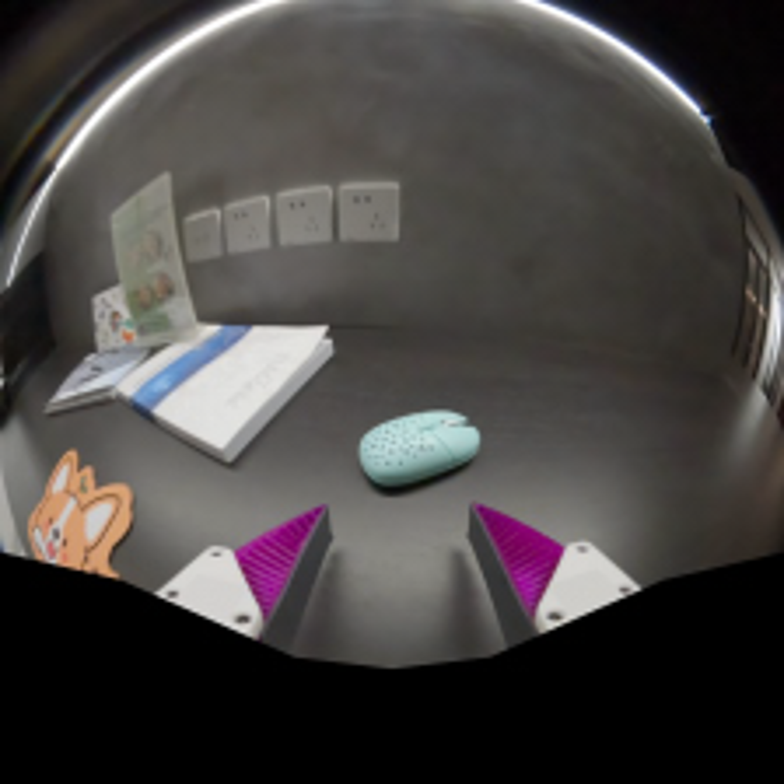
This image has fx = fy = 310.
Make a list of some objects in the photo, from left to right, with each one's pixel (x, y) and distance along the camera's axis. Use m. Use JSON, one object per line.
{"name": "white wall socket", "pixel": [201, 236], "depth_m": 0.413}
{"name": "white booklet", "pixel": [222, 386], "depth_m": 0.318}
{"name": "white wall socket", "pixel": [246, 225], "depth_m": 0.405}
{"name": "white wall socket", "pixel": [306, 215], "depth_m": 0.395}
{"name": "white wall socket", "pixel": [369, 211], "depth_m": 0.390}
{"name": "mint green computer mouse", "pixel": [421, 446], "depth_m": 0.238}

